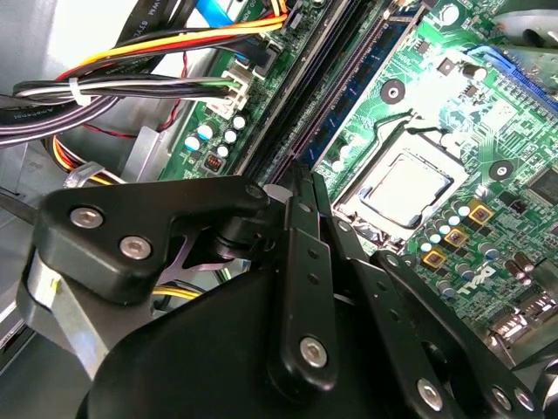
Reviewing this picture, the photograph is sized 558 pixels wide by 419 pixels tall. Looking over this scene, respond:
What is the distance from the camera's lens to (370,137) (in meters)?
0.180

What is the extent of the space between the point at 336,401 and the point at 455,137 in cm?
15.7

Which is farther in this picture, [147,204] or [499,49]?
[499,49]

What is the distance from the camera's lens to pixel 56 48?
186 mm

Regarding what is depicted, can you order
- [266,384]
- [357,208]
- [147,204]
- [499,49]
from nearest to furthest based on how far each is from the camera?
[266,384] → [147,204] → [499,49] → [357,208]

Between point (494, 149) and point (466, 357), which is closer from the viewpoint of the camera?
point (466, 357)

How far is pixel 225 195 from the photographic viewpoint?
104 mm

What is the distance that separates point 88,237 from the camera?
6.8 centimetres

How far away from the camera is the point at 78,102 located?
126 millimetres

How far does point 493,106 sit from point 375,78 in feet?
0.204

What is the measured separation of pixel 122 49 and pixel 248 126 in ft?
0.225

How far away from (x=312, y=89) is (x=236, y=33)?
0.056 meters

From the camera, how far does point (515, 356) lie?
0.702 ft

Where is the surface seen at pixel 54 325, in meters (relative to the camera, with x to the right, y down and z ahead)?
(-0.051, 0.027, 0.078)

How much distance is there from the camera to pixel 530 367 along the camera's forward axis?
7.09 inches

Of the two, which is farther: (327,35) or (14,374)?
(14,374)

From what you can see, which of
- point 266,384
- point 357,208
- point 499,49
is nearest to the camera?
point 266,384

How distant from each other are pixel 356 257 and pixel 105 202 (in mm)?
75

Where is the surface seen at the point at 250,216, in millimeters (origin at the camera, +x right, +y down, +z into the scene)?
(-9, 3, 109)

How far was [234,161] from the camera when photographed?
0.183 meters

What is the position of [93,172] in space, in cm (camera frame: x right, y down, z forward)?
(-9.5, -1.8, 17.7)

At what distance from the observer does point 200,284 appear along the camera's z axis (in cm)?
22.4

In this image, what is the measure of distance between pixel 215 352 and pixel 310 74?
138 mm
